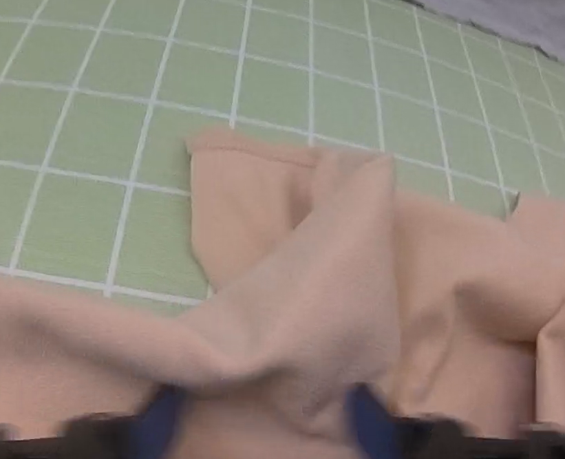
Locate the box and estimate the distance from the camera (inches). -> No box visible.
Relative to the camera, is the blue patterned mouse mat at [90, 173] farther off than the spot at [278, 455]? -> Not found.
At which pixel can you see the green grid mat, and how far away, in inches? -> [4, 62], 8.6 in
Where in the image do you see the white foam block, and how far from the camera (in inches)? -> Not in this picture.
